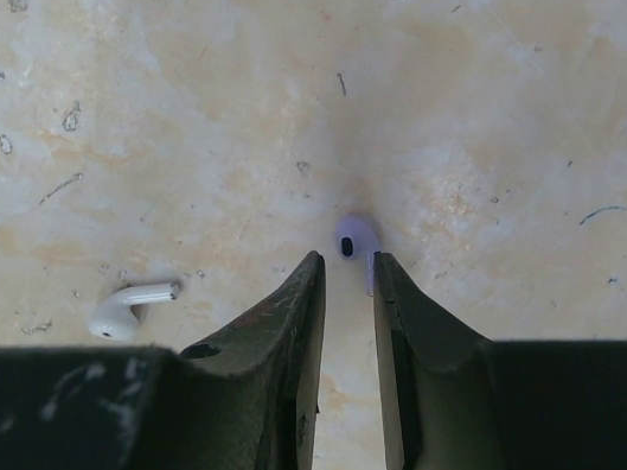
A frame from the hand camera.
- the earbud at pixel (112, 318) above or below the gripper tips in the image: below
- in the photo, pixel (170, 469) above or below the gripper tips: below
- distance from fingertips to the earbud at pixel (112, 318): 3.5 inches
